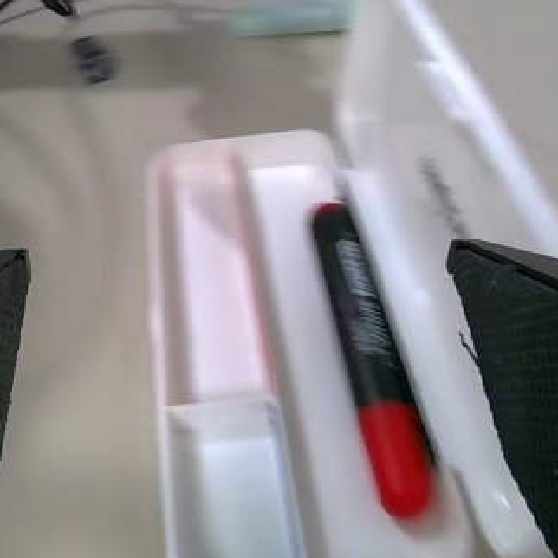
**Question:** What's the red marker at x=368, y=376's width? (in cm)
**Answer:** I'd estimate 1.8 cm.

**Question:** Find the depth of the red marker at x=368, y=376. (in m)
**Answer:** Roughly 0.222 m.

